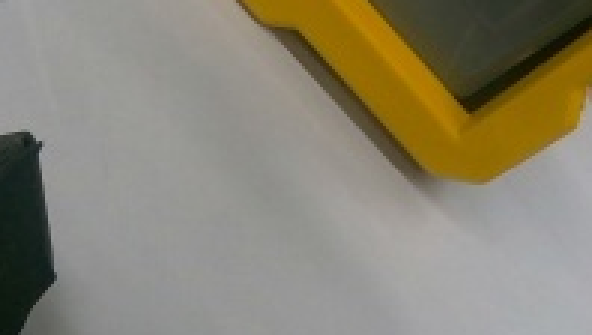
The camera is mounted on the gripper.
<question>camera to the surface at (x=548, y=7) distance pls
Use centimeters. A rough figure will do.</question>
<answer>17cm.</answer>
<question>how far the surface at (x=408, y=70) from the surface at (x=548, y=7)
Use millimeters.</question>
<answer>41mm.</answer>
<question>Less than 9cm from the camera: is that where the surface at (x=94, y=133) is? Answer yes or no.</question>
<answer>No.</answer>
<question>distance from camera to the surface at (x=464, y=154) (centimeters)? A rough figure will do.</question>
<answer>18cm.</answer>
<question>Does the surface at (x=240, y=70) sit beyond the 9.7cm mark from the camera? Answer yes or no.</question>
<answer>Yes.</answer>
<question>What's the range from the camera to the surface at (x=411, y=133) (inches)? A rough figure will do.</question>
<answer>7in.</answer>
